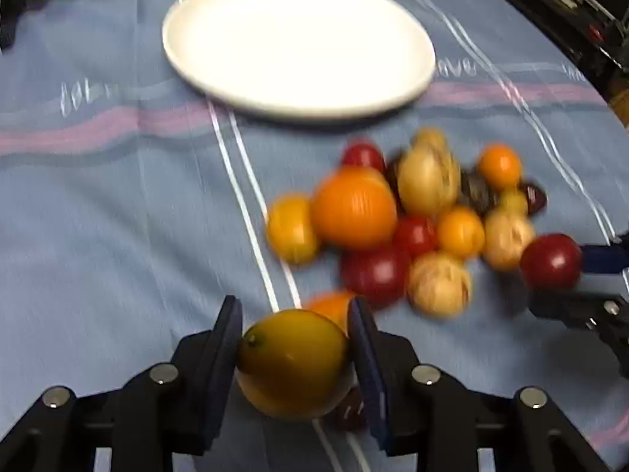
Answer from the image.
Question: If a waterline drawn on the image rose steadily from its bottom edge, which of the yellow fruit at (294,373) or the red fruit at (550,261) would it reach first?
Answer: The yellow fruit

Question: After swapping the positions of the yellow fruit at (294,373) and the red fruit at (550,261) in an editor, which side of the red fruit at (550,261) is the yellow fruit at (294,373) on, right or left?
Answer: Right

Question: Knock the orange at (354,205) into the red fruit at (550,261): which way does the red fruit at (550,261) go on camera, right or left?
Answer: Right

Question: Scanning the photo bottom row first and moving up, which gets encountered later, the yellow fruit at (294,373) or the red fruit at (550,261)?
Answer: The red fruit

